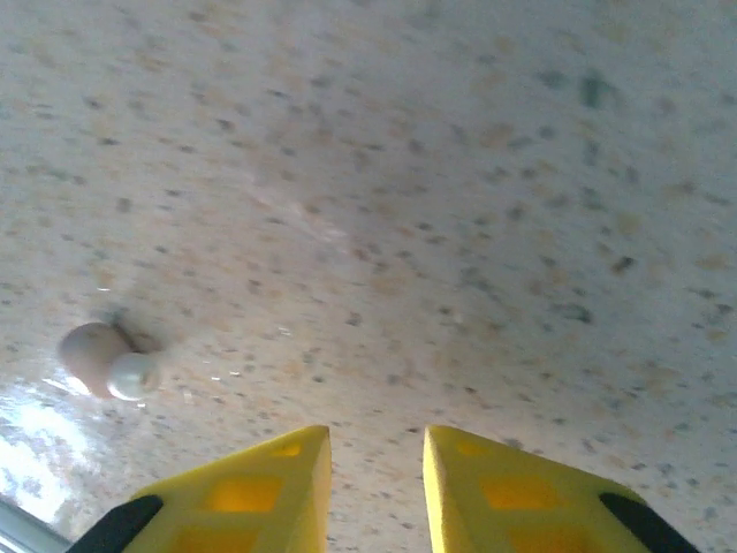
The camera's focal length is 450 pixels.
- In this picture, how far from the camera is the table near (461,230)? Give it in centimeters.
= 8.2
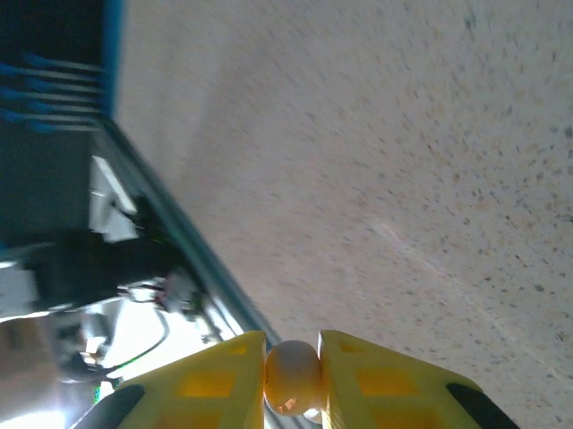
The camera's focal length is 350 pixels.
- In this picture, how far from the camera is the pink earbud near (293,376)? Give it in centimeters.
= 8.3
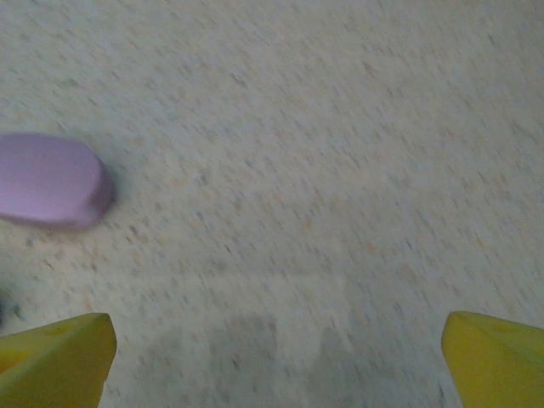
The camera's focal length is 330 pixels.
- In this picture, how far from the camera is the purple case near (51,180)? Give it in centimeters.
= 14.1
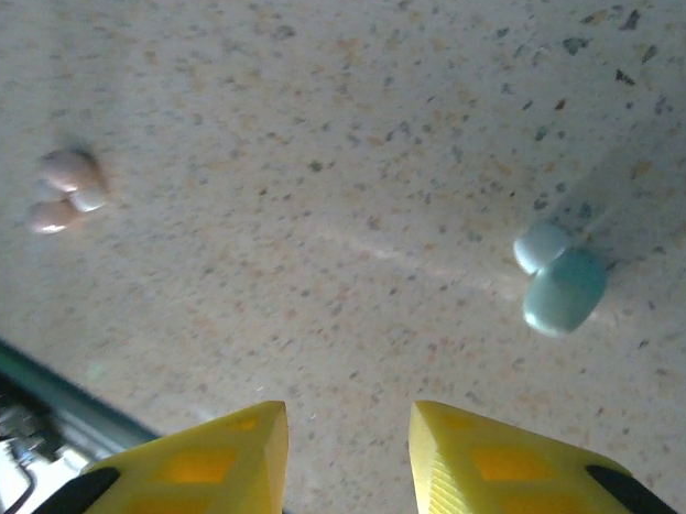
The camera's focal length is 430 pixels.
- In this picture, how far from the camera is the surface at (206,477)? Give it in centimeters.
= 7.0
